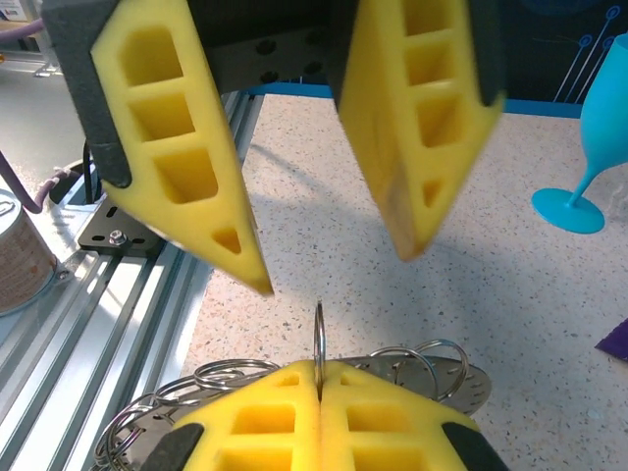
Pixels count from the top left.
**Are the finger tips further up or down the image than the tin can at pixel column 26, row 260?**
down

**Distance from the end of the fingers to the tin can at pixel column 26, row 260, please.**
~278 mm

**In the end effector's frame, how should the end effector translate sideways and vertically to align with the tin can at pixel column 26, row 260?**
left: 210 mm, down: 63 mm

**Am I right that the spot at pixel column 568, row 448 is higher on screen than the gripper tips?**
no

